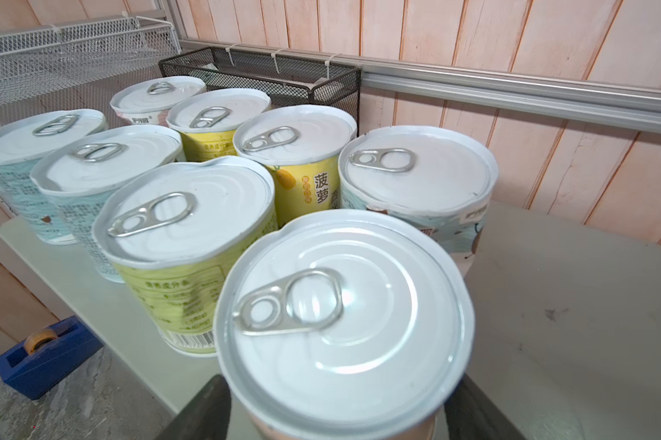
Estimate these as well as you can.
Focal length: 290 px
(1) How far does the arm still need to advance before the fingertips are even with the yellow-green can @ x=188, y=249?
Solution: 3.2 cm
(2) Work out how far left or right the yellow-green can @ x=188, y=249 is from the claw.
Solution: 5.2 cm left
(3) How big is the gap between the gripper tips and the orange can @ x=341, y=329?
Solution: 2.8 cm
